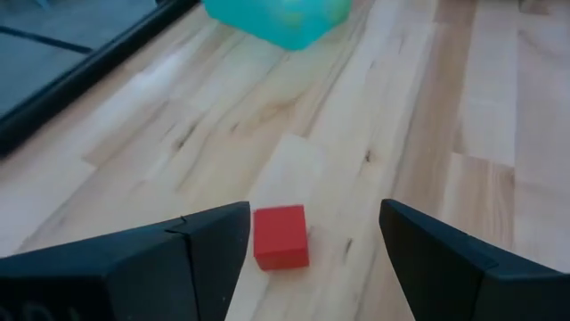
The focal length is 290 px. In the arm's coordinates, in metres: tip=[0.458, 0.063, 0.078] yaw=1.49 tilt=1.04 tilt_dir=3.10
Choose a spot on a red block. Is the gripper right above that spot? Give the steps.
Red block: pixel (280, 232)
Going straight down, the gripper lands at: (313, 283)
Gap right in the image ≈ -0.018 m
Gap up in the image ≈ 0.020 m
Image right, in the arm's axes = (cos(yaw), sin(yaw)) = (cos(1.49), sin(1.49)) = (0.081, 0.997)
Image up, in the arm's axes = (-sin(yaw), cos(yaw)) = (-0.997, 0.081)
Move = gap right · image right + gap up · image up = -0.018 · (0.081, 0.997) + 0.020 · (-0.997, 0.081) = (-0.021, -0.016) m
Target = tip + move = (0.458, 0.063) + (-0.021, -0.016) = (0.437, 0.047) m
Distance to move = √((-0.021)² + (-0.016)²) = 0.026 m
Lined up (within 0.02 m)? 0.026 ≥ 0.02, so no
